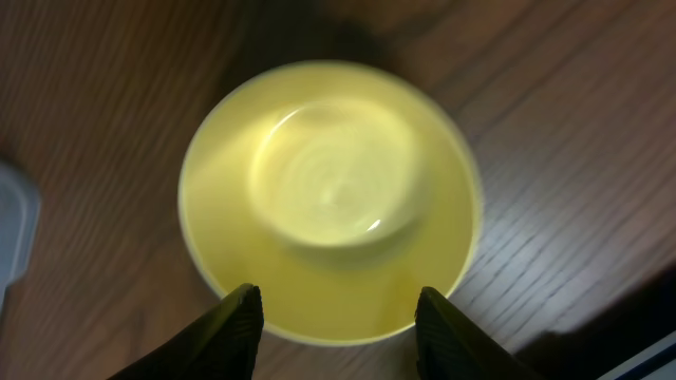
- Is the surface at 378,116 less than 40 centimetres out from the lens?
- Yes.
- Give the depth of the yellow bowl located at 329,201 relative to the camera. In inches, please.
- 7.0 inches.
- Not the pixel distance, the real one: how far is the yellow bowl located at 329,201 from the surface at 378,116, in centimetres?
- 5.0 centimetres.
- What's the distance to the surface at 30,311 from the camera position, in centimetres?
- 23.8 centimetres.
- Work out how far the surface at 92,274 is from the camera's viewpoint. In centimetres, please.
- 22.1 centimetres.
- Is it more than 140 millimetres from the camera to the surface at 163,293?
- Yes.
